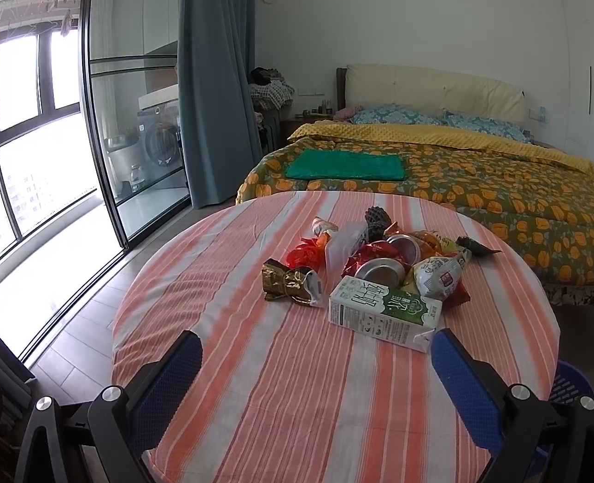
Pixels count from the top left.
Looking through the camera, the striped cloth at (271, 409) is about 0.22m away.
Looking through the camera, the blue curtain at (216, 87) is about 1.70m away.
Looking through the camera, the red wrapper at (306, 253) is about 0.39m away.
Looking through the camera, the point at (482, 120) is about 1.82m away.
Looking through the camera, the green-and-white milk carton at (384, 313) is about 0.27m away.
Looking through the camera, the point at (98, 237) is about 1.81m away.
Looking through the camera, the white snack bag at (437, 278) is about 0.29m away.
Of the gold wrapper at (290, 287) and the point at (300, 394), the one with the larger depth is the gold wrapper at (290, 287).
